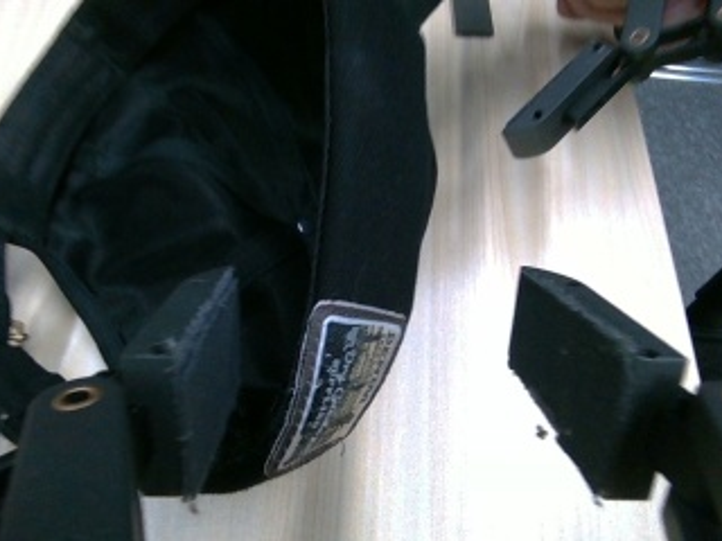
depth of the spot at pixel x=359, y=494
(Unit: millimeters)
Approx. 173 mm.
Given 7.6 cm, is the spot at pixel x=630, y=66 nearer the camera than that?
No.
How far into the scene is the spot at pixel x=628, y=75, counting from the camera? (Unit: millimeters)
Approx. 166 mm.
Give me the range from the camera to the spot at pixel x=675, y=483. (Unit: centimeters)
Approx. 6.9 cm.
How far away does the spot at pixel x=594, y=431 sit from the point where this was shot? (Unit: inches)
Approx. 3.1 in.
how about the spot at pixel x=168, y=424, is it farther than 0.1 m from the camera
No.
